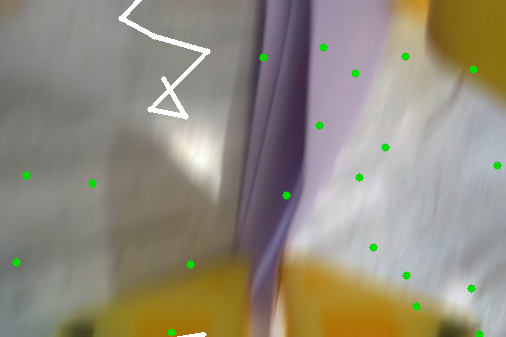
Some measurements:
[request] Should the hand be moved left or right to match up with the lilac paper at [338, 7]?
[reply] right
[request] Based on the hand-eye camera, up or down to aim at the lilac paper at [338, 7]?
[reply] up
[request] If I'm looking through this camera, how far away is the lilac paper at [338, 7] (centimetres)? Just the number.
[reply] 9.0
